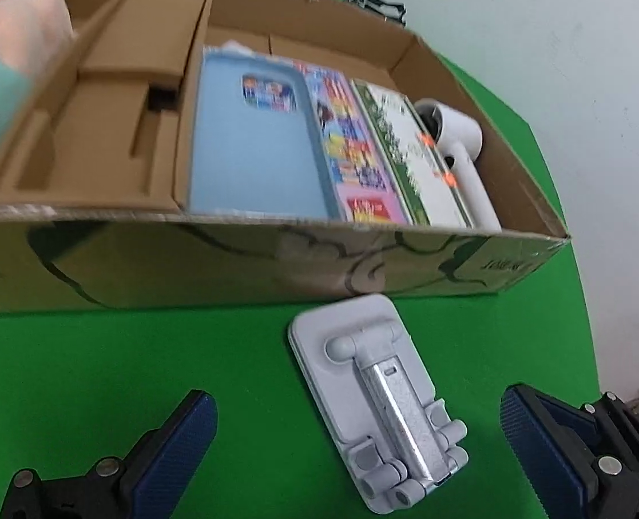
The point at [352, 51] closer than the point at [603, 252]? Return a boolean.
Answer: True
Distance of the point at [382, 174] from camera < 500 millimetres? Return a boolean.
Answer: True
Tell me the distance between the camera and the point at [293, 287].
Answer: Roughly 163 millimetres.
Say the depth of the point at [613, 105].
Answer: Roughly 605 millimetres.
